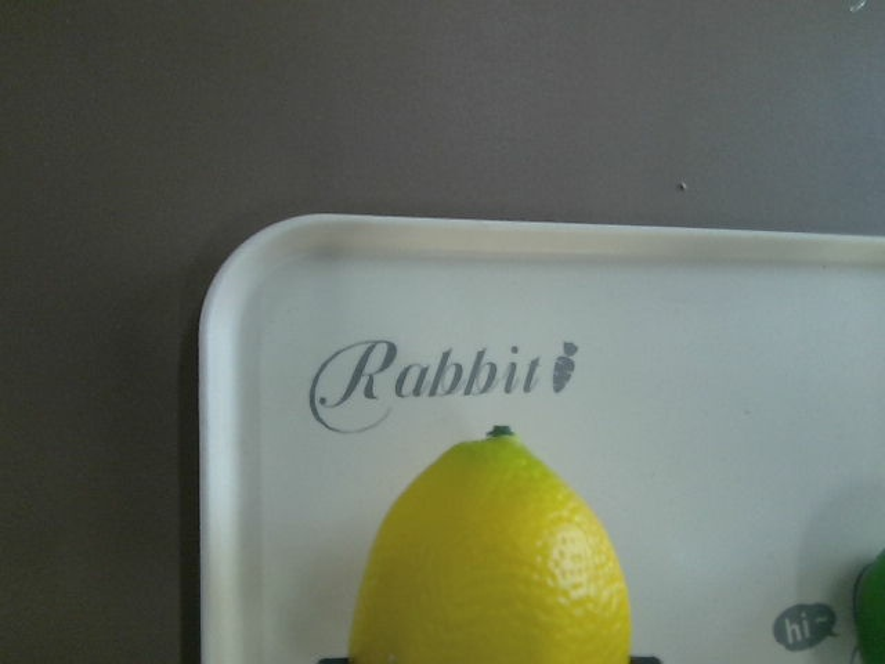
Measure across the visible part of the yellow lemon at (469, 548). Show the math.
Physical size: about 5.1 cm
Edge pixels: (372, 548), (613, 548)
Apparent size = 613 - 372 = 241 px
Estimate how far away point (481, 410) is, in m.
0.205
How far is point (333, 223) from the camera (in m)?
0.191
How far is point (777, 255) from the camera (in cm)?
24.0
